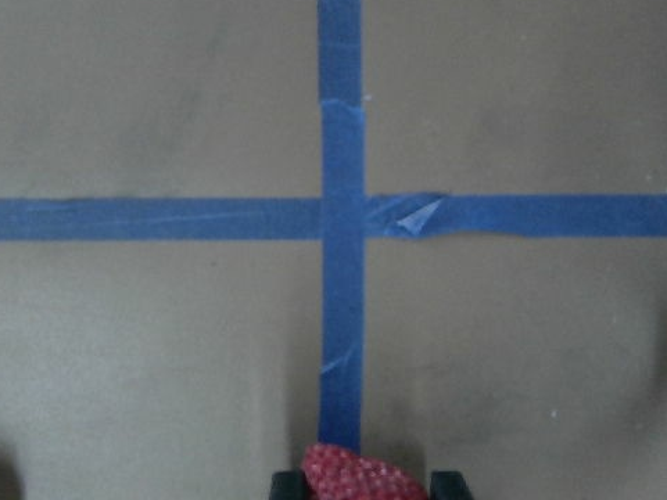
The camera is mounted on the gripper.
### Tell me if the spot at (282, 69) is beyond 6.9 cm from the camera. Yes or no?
Yes.

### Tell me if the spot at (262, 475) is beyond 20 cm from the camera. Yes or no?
No.

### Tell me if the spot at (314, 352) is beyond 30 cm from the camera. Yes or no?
No.

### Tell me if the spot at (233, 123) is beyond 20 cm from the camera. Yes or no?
No.

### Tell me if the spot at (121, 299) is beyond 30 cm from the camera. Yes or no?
No.

